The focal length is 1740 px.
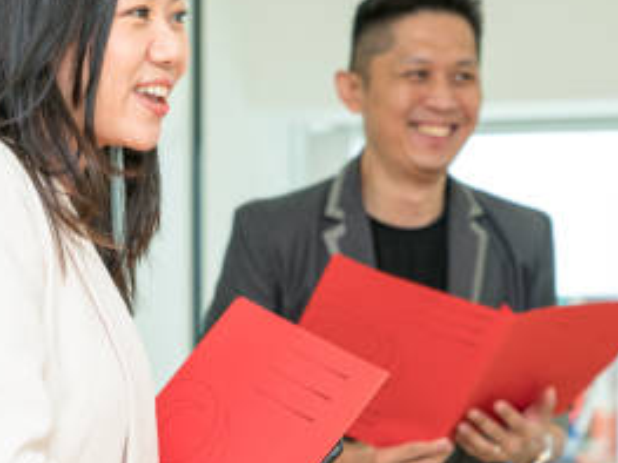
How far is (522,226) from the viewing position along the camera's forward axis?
284cm

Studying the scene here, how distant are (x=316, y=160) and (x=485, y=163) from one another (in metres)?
0.59

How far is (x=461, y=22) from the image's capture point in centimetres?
292

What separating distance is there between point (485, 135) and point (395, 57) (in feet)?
10.5

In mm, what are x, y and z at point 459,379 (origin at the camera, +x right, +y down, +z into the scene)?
(212, 209, 2461)

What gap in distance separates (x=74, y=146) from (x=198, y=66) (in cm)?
372

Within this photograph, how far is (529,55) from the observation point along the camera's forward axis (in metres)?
5.38

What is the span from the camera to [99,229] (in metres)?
1.56

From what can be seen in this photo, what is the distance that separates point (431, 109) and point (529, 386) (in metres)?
0.50

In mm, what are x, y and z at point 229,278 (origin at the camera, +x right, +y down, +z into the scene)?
(-129, 76, 2812)

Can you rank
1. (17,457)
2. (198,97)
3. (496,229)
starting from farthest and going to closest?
(198,97)
(496,229)
(17,457)

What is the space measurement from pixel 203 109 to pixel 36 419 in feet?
12.9

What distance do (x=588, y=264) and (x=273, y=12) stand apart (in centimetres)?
138

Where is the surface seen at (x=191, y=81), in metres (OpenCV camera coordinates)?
(-0.35, -0.45, 5.22)

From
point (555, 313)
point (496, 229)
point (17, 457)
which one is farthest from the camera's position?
point (496, 229)

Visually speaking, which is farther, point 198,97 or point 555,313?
point 198,97

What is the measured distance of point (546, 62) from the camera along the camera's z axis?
17.6 feet

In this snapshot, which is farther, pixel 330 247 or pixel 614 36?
pixel 614 36

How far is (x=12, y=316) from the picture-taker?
1396 millimetres

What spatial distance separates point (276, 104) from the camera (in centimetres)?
561

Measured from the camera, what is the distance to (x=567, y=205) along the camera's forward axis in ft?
19.6

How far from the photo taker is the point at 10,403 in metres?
1.37

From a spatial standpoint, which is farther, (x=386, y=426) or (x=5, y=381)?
(x=386, y=426)
